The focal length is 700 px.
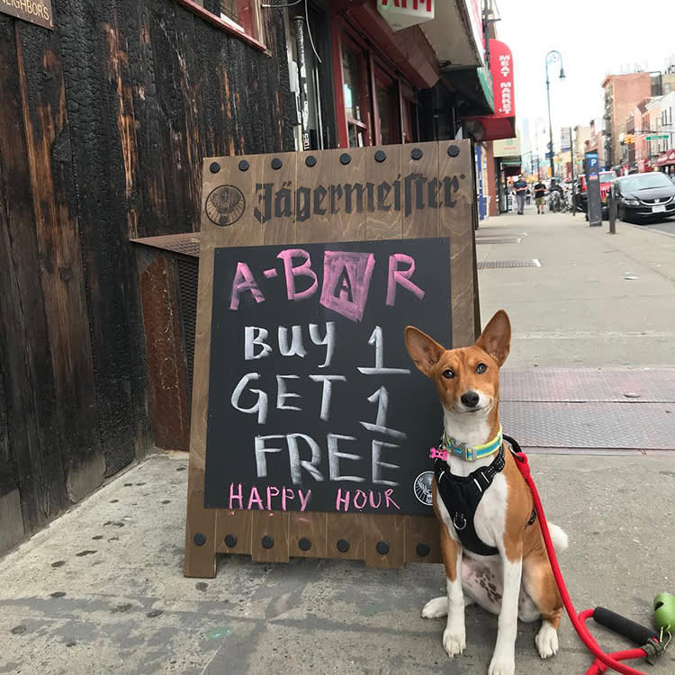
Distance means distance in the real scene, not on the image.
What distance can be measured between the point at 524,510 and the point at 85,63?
3.29 metres

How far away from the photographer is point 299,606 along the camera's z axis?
109 inches

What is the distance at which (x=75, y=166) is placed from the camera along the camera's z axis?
148 inches

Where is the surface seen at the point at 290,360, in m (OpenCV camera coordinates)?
(-0.20, 0.10, 2.95)

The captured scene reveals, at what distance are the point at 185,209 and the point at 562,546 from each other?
133 inches

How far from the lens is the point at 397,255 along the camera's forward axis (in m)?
2.86

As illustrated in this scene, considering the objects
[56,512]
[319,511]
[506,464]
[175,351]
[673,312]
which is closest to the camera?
[506,464]

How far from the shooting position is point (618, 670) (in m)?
2.25

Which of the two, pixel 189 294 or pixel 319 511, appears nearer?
pixel 319 511

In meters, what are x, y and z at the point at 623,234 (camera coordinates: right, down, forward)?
(7.92, -2.86, 19.33)

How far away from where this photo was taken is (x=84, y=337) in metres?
3.81

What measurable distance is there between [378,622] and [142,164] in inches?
121

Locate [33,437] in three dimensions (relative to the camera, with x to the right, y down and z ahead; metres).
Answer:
(-1.48, 0.49, 3.39)

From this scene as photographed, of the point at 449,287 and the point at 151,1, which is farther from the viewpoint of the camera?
the point at 151,1

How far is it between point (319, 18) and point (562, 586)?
705cm

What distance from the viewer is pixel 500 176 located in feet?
170

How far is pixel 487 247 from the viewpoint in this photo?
1858 cm

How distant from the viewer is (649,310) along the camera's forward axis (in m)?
8.22

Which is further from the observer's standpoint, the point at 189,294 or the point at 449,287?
the point at 189,294

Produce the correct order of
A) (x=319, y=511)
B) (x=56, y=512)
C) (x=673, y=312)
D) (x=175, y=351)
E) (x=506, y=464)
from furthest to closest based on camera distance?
(x=673, y=312) > (x=175, y=351) > (x=56, y=512) > (x=319, y=511) > (x=506, y=464)

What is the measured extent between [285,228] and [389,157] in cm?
53

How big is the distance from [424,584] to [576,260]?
1210 centimetres

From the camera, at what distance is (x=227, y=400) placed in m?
3.00
